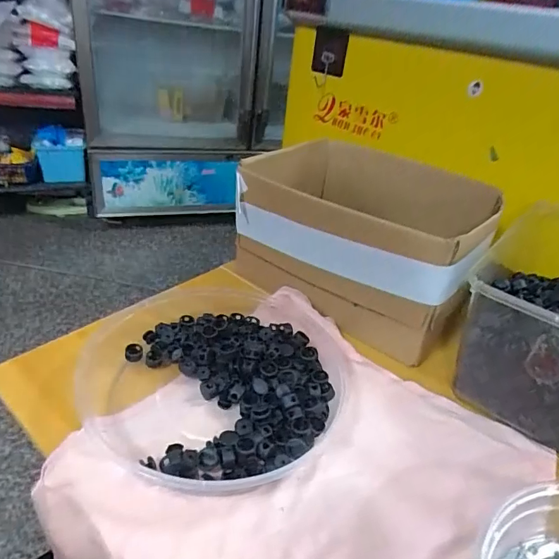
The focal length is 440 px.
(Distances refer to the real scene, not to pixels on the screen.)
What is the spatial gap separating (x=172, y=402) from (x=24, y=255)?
141.8cm

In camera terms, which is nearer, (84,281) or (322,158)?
(322,158)

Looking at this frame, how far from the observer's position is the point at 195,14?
61.56 inches

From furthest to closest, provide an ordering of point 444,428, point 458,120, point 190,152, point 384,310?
1. point 190,152
2. point 458,120
3. point 384,310
4. point 444,428

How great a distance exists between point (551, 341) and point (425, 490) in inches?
6.13

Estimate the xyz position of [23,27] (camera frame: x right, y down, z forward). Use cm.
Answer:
(-78.6, -77.4, 135.9)

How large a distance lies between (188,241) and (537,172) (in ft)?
4.367

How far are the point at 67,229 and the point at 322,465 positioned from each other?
4.984 feet

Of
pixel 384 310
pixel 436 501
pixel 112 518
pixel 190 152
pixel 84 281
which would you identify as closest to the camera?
pixel 112 518

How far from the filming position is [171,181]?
1644 millimetres

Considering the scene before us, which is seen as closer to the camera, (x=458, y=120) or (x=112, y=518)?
(x=112, y=518)

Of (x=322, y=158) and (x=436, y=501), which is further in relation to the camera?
(x=322, y=158)

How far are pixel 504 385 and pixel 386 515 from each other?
0.159 meters

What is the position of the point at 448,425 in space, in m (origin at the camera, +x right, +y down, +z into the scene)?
(0.161, 0.139, 0.422)

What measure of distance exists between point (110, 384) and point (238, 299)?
0.167m

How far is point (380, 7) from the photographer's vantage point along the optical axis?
702mm

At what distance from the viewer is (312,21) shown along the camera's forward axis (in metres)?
0.697

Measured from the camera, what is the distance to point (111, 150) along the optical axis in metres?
1.546

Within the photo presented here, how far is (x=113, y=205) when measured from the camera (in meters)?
1.655

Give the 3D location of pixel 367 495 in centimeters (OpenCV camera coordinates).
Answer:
(7.0, 17.2, 35.2)

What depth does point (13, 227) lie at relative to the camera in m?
1.598

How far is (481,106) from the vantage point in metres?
0.602

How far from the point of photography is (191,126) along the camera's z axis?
1.635 meters
